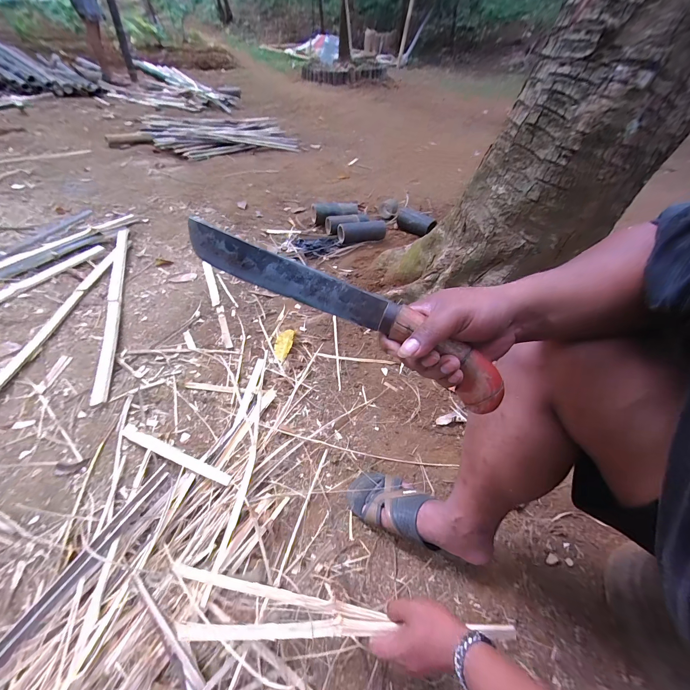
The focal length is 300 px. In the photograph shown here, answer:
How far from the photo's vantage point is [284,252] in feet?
4.634

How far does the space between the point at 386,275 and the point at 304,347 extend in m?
0.609

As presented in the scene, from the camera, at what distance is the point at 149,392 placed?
76.9 cm

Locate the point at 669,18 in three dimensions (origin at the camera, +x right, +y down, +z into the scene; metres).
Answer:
(0.573, -0.575, 0.525)

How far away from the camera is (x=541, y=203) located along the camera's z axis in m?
0.724

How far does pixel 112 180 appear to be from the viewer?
171.8 cm

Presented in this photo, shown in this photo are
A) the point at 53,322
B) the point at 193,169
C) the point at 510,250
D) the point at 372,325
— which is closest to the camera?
the point at 372,325

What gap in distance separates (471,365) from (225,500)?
0.547 meters

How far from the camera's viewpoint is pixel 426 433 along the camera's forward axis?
74.9 centimetres

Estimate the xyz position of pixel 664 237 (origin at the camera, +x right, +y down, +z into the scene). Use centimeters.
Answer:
(28.8, -9.7, 26.9)

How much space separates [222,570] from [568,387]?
1.986ft

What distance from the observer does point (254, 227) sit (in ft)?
5.020

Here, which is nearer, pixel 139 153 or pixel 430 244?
pixel 430 244

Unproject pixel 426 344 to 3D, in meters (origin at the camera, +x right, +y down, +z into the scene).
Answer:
(0.070, 0.000, 0.256)

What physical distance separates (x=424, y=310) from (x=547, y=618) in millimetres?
628

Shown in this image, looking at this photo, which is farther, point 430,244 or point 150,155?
point 150,155

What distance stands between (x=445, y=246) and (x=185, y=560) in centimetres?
105.3

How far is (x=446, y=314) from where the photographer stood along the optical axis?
0.258 m

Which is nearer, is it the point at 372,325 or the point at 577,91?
the point at 372,325

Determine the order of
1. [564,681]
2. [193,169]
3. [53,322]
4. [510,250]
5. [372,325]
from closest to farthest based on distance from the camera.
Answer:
[372,325] → [564,681] → [510,250] → [53,322] → [193,169]

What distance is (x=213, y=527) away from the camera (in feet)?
1.829

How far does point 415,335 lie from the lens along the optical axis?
26.2 centimetres

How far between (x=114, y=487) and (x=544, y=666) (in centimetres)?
82.6
